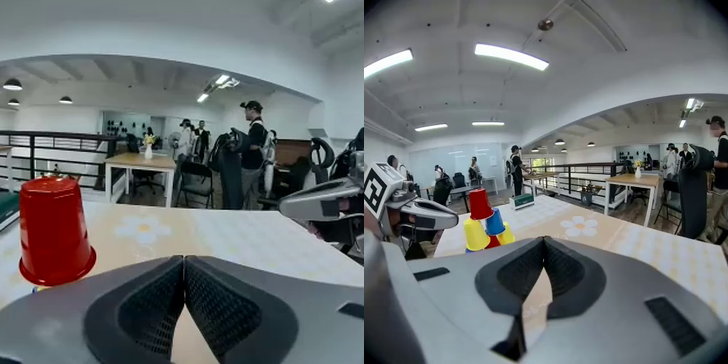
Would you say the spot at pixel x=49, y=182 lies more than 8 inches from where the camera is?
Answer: No.
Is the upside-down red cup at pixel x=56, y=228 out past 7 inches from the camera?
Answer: No.
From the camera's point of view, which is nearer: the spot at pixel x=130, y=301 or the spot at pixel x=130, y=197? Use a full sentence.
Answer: The nearer to the camera, of the spot at pixel x=130, y=301 and the spot at pixel x=130, y=197, is the spot at pixel x=130, y=301.
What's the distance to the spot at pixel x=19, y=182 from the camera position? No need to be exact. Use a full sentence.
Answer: Looking through the camera, the spot at pixel x=19, y=182 is about 90 inches away.
